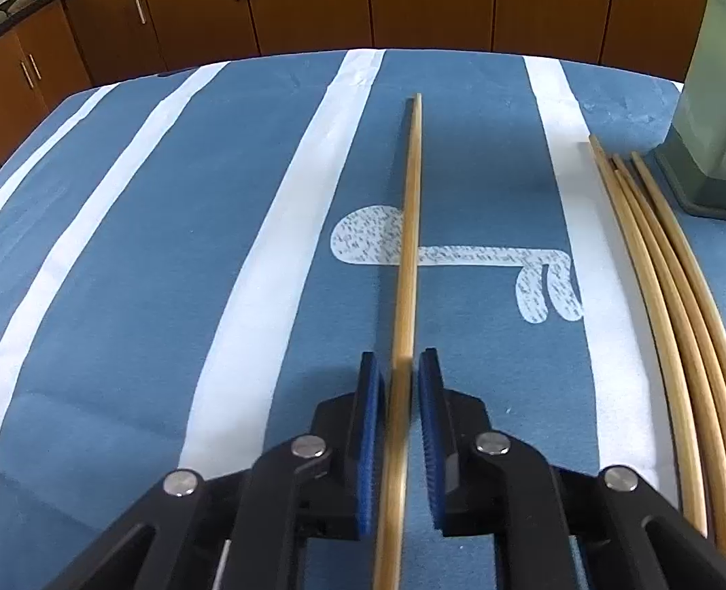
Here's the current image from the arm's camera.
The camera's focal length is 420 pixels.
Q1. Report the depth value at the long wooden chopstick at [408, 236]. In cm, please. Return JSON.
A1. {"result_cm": 15.3}

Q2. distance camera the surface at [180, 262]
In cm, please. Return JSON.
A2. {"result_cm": 16.5}

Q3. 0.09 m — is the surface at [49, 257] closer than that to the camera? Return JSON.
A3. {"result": false}

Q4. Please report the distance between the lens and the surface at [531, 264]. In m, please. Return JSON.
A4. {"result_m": 0.146}

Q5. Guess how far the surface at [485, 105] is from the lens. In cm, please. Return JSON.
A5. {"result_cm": 21.1}

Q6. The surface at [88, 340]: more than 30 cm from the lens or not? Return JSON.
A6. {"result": false}

